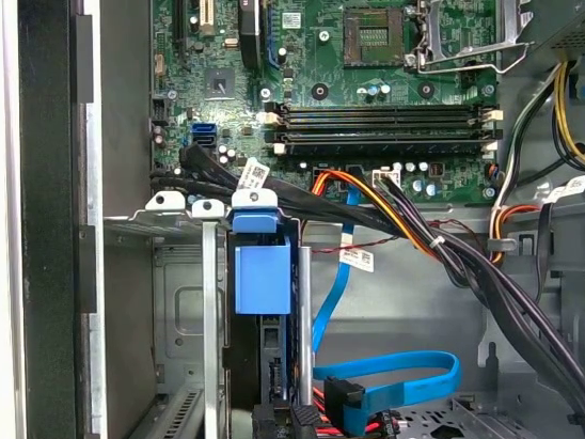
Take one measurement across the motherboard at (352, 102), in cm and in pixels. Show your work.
Physical size ≈ 24.3 cm
Endpoints: (153, 102), (496, 102)
Size in the image = 496 - 153 = 343 px
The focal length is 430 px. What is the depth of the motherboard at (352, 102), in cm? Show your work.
Distance = focal length × physical size / size in the image = 430 × 24.3 / 343 = 30.5 cm
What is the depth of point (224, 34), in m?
0.30
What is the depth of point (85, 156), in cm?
15.3
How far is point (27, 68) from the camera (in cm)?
14.7
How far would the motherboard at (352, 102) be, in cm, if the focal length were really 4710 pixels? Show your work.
Distance = focal length × physical size / size in the image = 4710 × 24.3 / 343 = 333.7 cm
